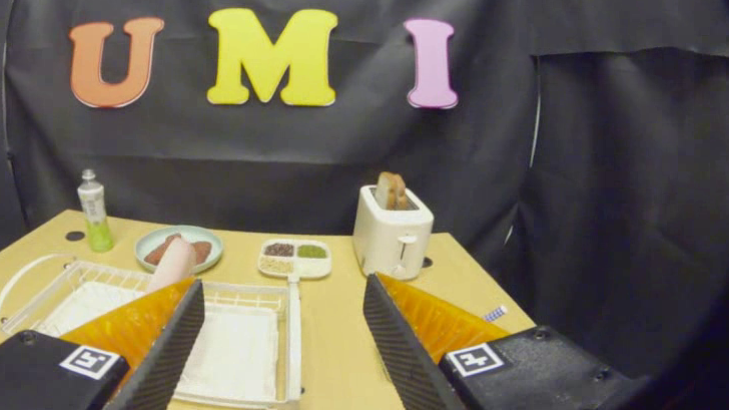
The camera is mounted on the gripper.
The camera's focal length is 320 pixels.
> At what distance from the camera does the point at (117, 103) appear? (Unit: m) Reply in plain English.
The point at (117, 103) sits 0.670 m from the camera.
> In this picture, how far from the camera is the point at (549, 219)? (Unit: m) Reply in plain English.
Relative to the camera, the point at (549, 219) sits at a depth of 0.916 m.
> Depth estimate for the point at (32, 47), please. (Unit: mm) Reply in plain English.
From the lens, the point at (32, 47) is about 446 mm away.
